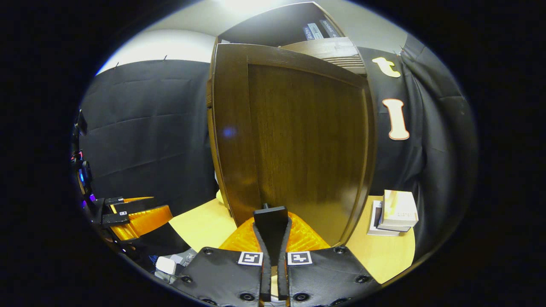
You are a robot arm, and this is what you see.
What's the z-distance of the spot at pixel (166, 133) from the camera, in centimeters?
86.9

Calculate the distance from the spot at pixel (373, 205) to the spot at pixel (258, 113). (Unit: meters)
0.675

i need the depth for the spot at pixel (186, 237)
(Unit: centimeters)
38.2

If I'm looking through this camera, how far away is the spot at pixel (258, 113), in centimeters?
12.6

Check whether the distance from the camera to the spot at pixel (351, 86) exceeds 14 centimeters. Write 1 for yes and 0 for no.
1

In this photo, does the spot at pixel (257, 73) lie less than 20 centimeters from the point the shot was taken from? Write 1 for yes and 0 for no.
1

